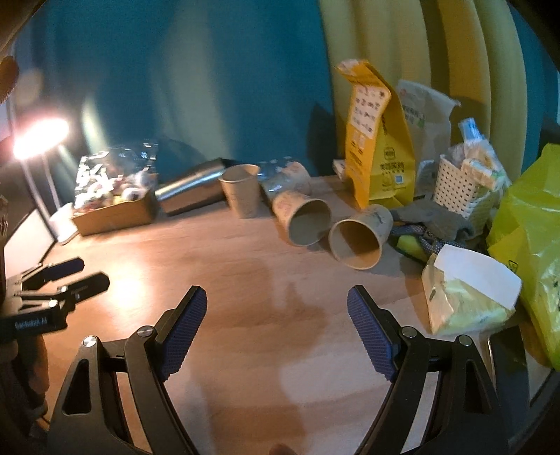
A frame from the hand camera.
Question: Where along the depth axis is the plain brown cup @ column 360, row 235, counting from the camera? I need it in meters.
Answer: Around 0.292 m.

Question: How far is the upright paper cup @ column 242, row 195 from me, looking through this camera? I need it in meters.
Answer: Around 0.366 m.

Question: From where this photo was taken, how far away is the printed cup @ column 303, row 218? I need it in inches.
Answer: Around 12.9 in.

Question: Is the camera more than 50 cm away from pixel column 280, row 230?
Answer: No.

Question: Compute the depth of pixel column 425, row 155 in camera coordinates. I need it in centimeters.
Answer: Around 31.1 cm.

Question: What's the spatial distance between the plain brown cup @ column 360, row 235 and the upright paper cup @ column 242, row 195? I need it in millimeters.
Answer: Around 206 mm.

